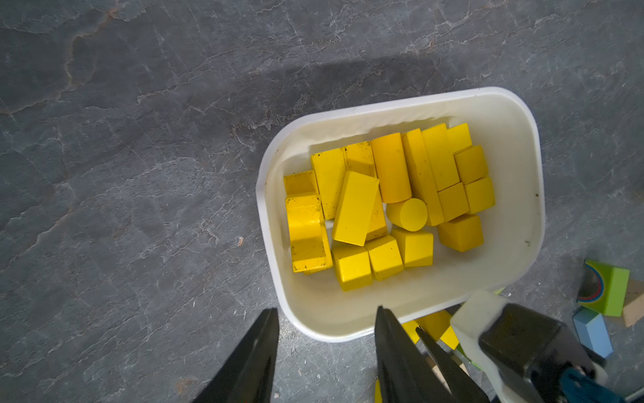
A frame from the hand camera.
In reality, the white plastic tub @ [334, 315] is 16.2 cm wide.
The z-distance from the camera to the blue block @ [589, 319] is 29.5 cm.
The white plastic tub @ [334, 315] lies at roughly 19.0 cm from the camera.
